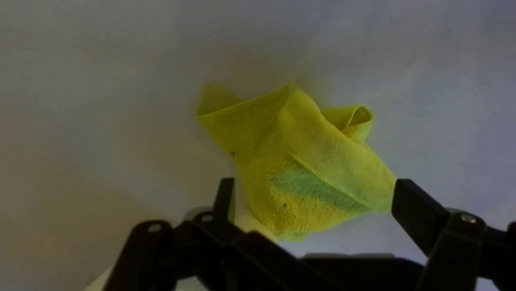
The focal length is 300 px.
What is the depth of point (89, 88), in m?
0.409
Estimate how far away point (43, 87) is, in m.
0.428
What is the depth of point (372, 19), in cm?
30.1
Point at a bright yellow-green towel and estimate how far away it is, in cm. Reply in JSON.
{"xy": [317, 180], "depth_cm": 30.7}
